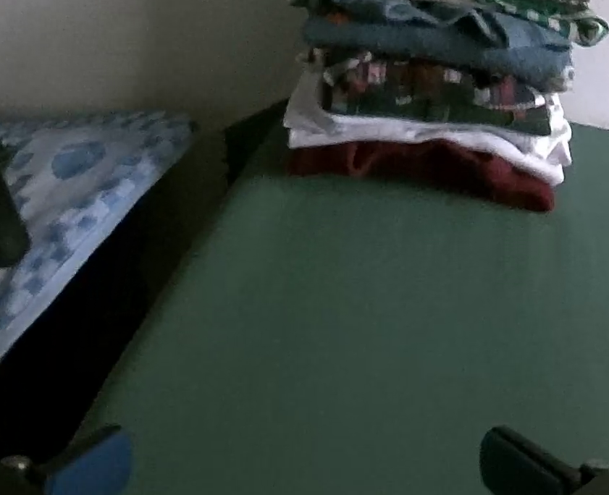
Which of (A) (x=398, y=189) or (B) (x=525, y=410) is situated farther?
(A) (x=398, y=189)

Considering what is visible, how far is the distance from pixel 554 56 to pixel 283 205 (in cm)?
25.8

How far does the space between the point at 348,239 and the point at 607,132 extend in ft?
1.263

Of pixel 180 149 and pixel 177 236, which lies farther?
pixel 177 236

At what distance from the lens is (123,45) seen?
0.675 m

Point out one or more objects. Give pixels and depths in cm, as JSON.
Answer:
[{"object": "blue patterned cloth", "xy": [33, 224], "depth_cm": 49.0}, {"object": "green table", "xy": [439, 326], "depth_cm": 34.0}]

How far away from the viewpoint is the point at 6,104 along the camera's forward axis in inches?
30.16

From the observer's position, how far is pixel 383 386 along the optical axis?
0.304 meters

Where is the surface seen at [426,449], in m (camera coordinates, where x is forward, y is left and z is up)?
(0.268, -0.065, -0.107)

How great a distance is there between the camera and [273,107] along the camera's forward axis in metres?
0.689

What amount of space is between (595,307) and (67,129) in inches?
25.16

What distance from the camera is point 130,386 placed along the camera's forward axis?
1.027ft

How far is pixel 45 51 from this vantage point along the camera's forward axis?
2.294 feet

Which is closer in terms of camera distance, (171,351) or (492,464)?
(492,464)

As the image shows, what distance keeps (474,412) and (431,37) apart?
0.278 metres

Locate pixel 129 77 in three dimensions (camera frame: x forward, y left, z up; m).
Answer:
(0.704, 0.244, 0.242)

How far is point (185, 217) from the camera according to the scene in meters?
0.816

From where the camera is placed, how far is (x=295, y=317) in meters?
0.353
